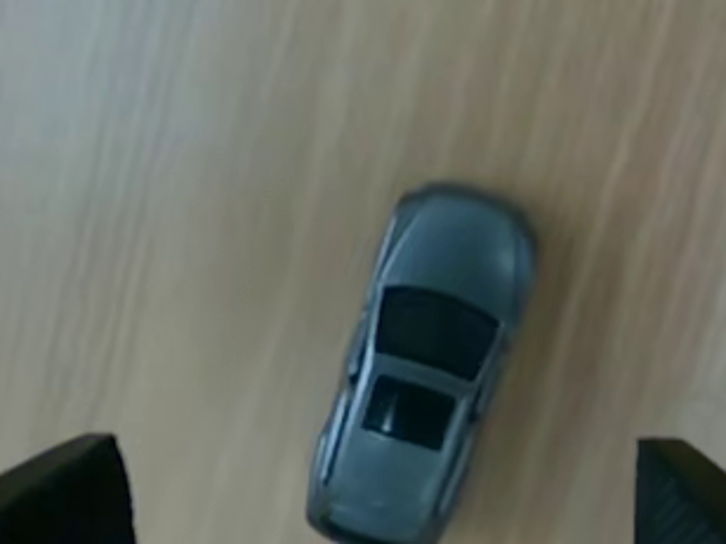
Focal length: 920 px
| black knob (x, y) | Not in the image |
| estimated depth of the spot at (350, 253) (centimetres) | 17.8 |
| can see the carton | 0 |
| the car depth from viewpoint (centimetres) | 15.7 |
